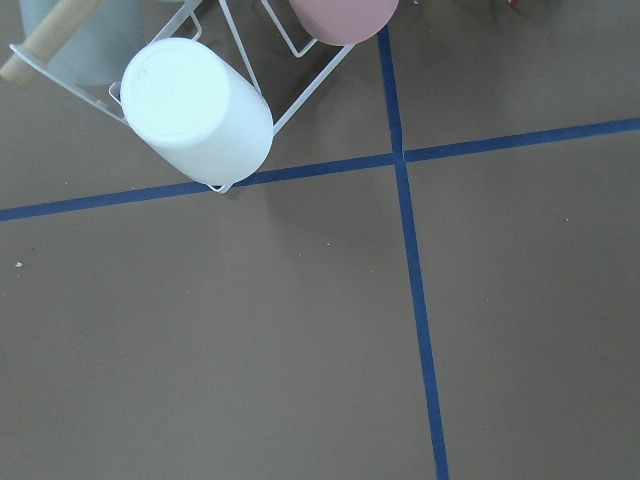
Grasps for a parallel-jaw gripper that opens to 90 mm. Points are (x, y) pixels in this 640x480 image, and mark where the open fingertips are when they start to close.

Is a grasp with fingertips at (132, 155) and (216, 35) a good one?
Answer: Yes

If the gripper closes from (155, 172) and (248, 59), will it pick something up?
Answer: Yes

